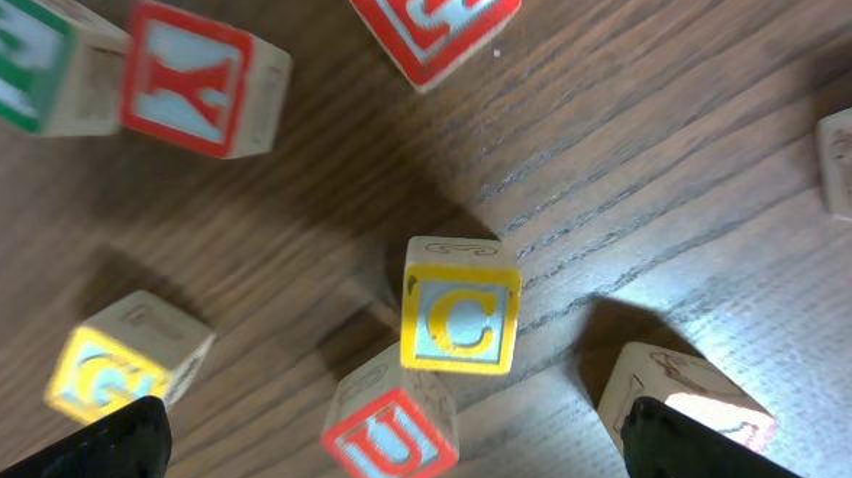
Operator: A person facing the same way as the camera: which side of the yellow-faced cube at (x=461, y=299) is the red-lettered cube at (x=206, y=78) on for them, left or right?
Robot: left
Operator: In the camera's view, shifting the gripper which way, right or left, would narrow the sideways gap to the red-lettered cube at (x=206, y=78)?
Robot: left
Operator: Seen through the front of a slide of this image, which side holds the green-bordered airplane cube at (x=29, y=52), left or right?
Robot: left
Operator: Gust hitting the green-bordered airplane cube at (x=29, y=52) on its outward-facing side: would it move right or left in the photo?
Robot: right
